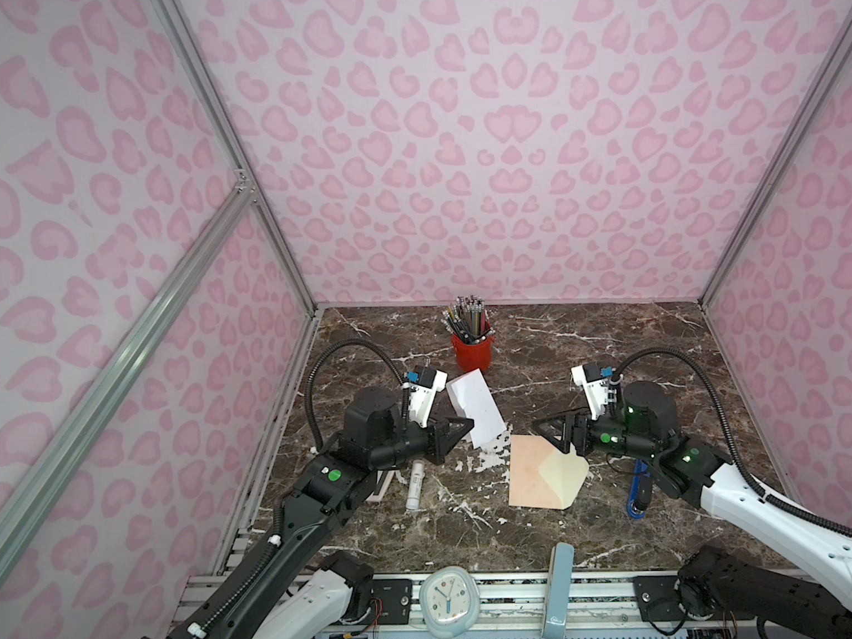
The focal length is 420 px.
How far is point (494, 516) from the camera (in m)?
0.846
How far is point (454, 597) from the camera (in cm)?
73.1
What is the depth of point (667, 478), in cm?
56.5
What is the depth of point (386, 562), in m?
0.796
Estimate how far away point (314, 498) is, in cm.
51.0
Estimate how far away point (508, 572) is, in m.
0.790
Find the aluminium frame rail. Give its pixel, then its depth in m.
(511, 613), 0.737 m
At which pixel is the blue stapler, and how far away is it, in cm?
(631, 493), 86.9 cm
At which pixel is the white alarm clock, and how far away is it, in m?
(450, 597), 0.728 m
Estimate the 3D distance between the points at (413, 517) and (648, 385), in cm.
54.4
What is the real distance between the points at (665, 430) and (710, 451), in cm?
6.7
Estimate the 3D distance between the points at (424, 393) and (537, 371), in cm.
48.5
